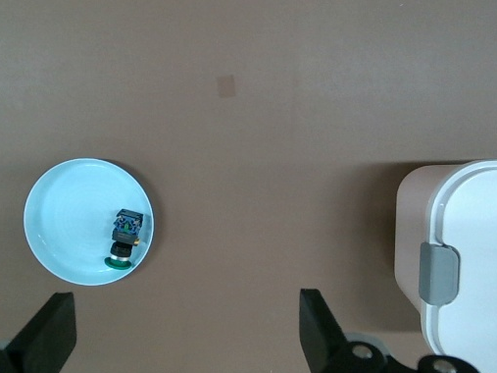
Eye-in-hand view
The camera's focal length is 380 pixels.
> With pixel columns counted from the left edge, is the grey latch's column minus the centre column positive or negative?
Positive
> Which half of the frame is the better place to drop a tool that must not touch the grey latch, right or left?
Left
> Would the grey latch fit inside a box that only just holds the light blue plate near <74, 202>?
Yes
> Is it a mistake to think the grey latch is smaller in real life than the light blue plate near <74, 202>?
No
